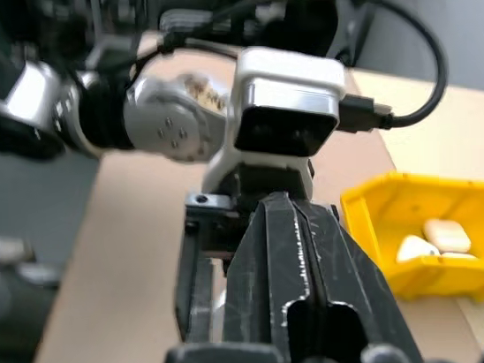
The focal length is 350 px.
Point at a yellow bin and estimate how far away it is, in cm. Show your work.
Location: (386, 209)
Opposite edges: (444, 294), (446, 179)
Span in the image = √((446 - 444)² + (294 - 179)²) = 115 px
Real span ≈ 12.1 cm
Depth = focal length × real span / span in the image = 350 × 12.1 / 115 = 36.8 cm
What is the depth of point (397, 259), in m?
0.38
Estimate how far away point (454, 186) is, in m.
0.38
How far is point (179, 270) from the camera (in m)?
0.14
